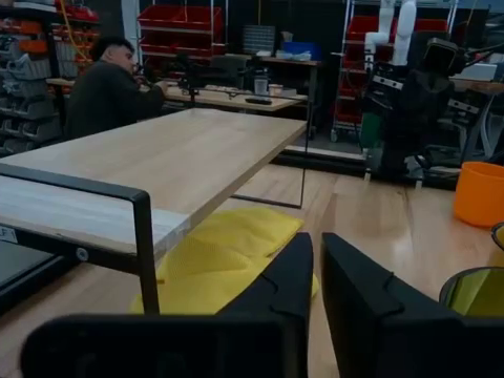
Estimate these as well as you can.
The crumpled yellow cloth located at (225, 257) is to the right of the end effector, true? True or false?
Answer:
false
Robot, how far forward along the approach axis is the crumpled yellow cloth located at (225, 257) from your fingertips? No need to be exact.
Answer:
about 20 centimeters
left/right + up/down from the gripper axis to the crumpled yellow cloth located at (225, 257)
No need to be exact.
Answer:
left by 8 centimeters and down by 12 centimeters
